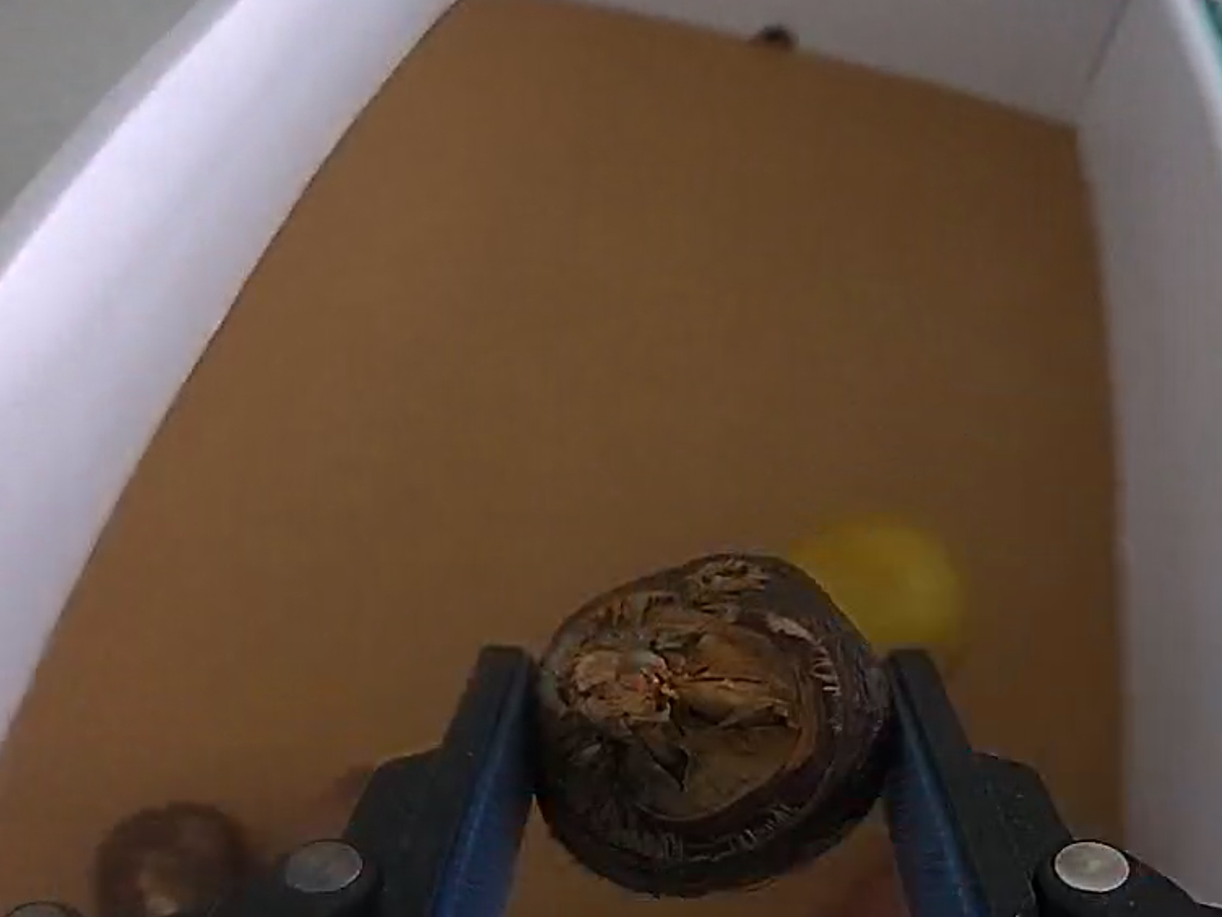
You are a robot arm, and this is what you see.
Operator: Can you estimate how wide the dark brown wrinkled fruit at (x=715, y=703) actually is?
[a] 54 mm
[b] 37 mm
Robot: b
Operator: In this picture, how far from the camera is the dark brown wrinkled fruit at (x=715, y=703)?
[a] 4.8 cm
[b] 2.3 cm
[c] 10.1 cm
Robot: c
